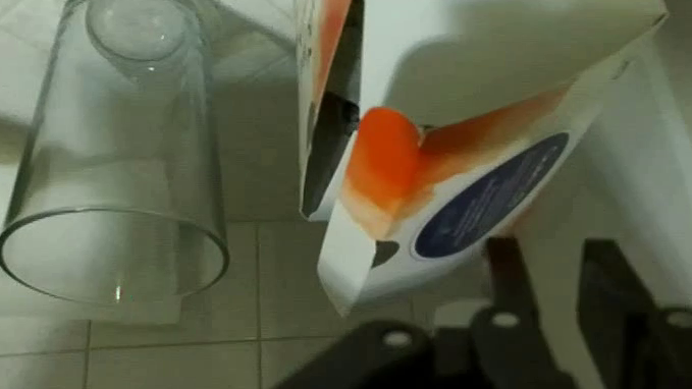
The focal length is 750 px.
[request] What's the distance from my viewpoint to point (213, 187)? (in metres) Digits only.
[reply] 0.320
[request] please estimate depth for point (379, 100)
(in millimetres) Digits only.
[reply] 240
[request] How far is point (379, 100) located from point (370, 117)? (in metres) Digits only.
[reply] 0.029
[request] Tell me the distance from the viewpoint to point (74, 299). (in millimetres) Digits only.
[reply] 337
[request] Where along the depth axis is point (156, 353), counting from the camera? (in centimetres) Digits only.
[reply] 50.9
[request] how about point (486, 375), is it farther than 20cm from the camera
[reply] no
